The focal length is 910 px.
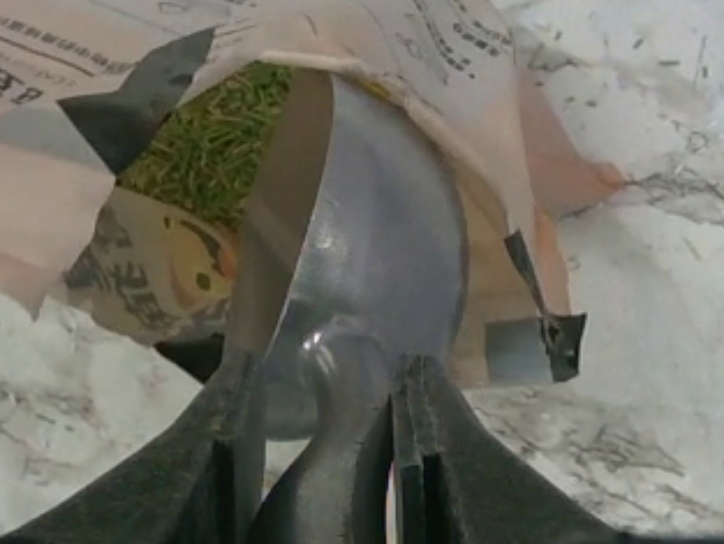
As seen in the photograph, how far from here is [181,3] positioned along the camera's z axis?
0.24m

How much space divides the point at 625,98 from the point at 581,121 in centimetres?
2.1

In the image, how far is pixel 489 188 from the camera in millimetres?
193

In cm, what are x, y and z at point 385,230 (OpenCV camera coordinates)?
(0.4, -0.8, 16.7)

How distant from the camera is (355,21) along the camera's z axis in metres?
0.21

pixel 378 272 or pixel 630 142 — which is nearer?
pixel 378 272

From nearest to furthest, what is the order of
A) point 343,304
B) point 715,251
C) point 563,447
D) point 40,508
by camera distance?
point 343,304 → point 715,251 → point 563,447 → point 40,508

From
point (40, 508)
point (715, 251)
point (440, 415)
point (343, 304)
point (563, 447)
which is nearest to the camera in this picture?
point (440, 415)

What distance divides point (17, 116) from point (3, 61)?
1.18 inches

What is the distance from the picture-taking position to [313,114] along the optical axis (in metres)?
0.18

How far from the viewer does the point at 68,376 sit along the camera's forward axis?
1.539 ft

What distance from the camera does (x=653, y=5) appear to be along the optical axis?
37.8cm

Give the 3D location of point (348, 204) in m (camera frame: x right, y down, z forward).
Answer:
(-0.002, -0.012, 0.164)

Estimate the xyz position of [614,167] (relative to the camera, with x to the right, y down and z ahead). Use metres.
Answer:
(0.108, -0.045, 0.388)

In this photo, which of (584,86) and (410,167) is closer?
(410,167)

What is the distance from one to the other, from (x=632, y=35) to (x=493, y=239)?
0.750 ft

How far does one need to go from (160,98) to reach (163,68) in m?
0.01

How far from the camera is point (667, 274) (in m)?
0.39

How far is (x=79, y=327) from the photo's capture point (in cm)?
46.4

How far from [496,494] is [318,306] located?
76 millimetres

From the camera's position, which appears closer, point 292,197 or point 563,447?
point 292,197

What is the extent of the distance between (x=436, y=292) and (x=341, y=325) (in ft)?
0.07

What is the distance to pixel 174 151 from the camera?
9.09 inches
